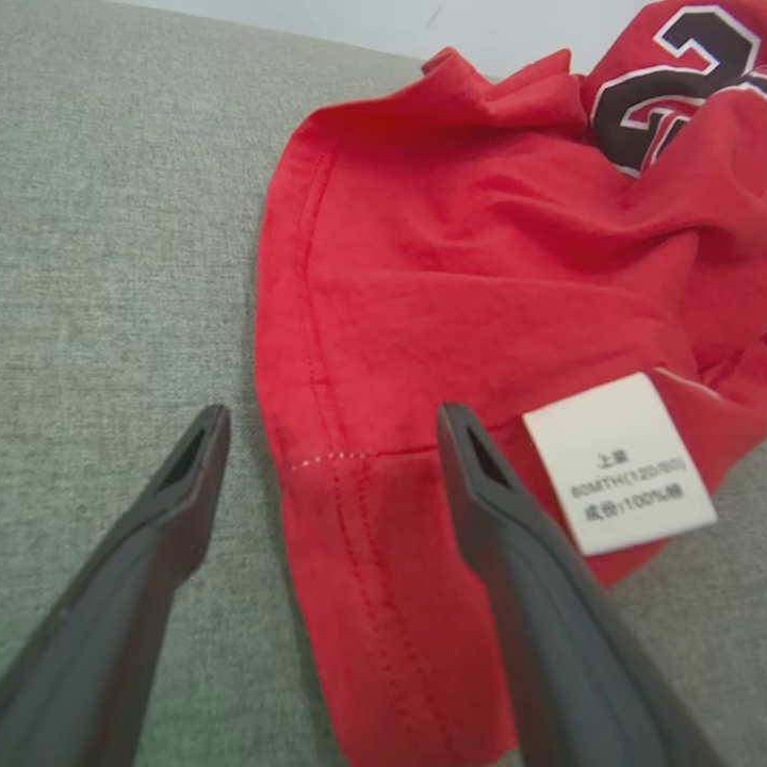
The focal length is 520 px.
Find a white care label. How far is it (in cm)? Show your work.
Pixel: (632, 493)
Edge pixels: (587, 390), (651, 540)
Apparent size = √((651 - 587)² + (540 - 390)²) = 163 px
Real size ≈ 2.9 cm
Distance from the camera = focal length · real size / apparent size = 520 · 2.9 / 163 = 9.3 cm
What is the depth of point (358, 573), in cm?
10.1
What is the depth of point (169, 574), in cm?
7.6
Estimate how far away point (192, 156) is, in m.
0.170
